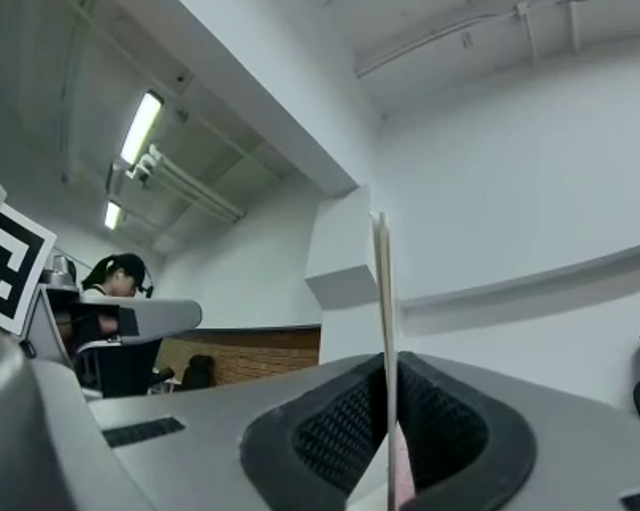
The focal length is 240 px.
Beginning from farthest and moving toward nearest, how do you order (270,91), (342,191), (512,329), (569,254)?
(342,191) > (270,91) > (512,329) > (569,254)

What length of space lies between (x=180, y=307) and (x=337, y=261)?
41.00 inches

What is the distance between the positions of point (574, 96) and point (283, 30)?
1.757m

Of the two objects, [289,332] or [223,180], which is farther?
[223,180]

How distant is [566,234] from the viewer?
2.030 feet

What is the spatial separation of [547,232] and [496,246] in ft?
0.755

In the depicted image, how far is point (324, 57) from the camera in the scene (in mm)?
1336

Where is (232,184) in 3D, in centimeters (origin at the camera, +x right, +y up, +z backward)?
(-116.2, 88.8, -312.6)

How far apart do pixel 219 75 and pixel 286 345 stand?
5.562 ft

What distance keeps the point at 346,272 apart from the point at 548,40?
85.72 inches

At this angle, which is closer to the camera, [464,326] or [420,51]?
[464,326]

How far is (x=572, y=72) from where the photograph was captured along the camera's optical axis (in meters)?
0.715

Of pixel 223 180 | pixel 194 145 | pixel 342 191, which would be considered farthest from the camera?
pixel 223 180

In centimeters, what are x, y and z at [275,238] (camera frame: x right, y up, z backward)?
(-41.0, 14.9, -227.3)

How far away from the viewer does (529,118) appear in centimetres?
88.5

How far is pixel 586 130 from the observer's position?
24.22 inches

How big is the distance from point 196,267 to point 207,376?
1.804 metres

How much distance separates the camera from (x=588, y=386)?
480mm

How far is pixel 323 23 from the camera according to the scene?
139.1 cm

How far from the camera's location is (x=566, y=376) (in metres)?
0.561

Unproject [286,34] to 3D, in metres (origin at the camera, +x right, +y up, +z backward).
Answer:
(-0.275, 1.208, -1.070)

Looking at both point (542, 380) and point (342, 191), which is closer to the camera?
point (542, 380)

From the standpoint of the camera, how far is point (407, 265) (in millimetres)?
1138
